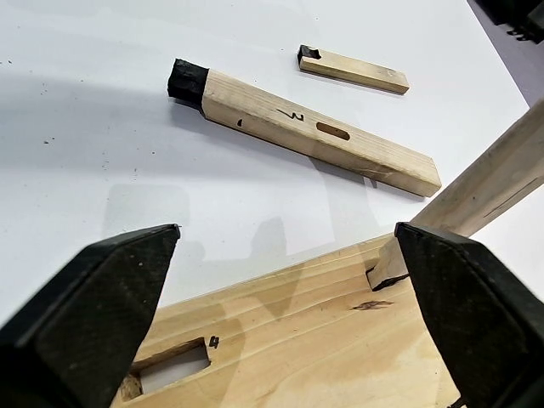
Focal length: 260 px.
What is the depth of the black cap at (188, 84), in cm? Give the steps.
True span ≈ 3.1 cm
Edges: (183, 100), (195, 64)
Apparent span = √((195 − 183)² + (100 − 64)²) = 38 px
Distance from the camera = focal length × true span / apparent span = 260 × 3.1 / 38 = 21.2 cm
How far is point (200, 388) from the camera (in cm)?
12.6
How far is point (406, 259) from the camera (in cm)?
9.4
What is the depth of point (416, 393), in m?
0.15
